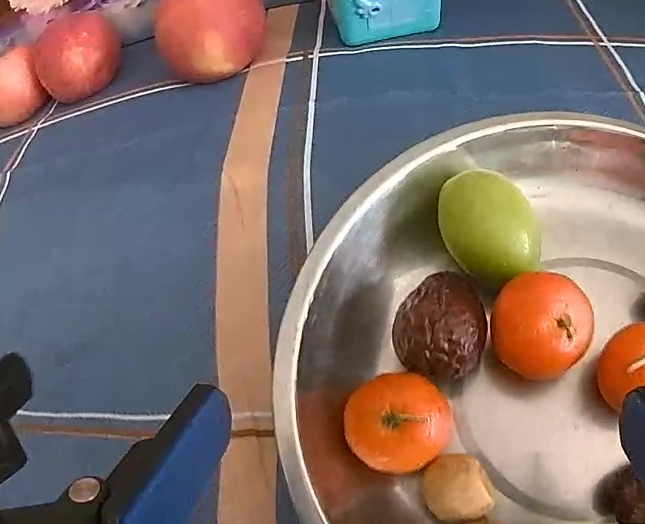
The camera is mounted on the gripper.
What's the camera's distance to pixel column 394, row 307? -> About 18.6 cm.
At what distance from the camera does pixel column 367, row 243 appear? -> About 18.3 cm.
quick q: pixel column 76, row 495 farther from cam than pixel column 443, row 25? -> Nope.
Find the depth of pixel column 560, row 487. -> About 13.9 cm.
